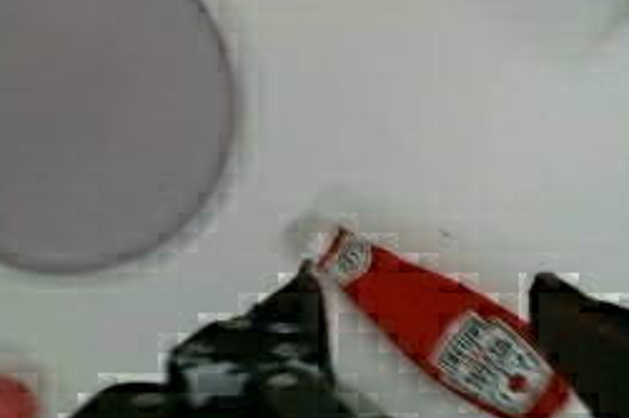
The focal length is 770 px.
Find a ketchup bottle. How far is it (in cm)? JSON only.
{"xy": [439, 329], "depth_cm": 55.2}
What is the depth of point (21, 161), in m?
0.546
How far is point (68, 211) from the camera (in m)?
0.548
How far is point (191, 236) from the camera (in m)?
0.578
